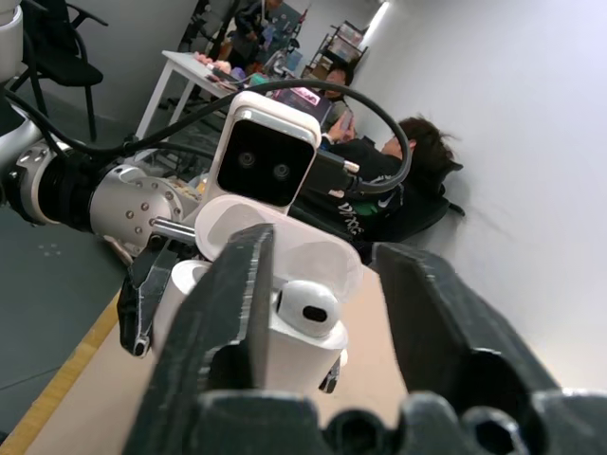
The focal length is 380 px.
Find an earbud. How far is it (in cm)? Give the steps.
Location: (306, 303)
Edges: (282, 289), (335, 323)
Span in pixels = sqrt((335 - 282)**2 + (323 - 289)**2) = 63 px
True span ~ 1.7 cm
Distance = focal length * true span / span in pixels = 380 * 1.7 / 63 = 10.3 cm
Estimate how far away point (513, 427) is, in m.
0.06
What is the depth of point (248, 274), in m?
0.08
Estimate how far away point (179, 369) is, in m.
0.07
